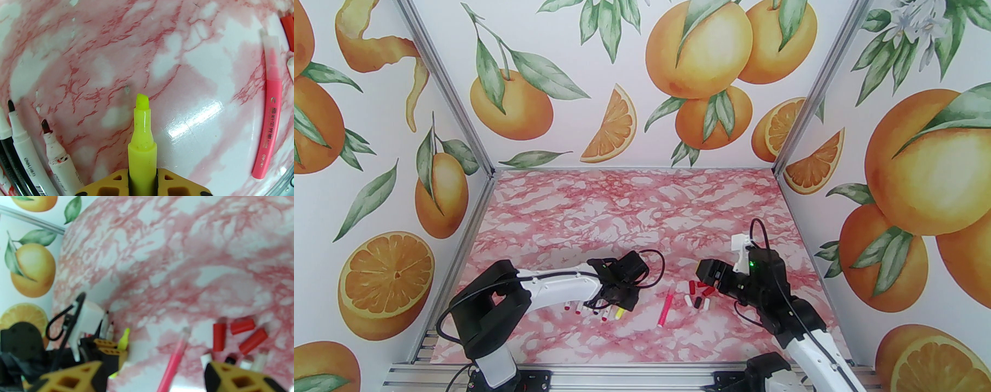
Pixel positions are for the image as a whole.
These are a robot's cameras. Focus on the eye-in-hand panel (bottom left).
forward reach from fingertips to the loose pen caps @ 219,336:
10 centimeters
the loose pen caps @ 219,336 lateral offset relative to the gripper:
right: 8 centimeters
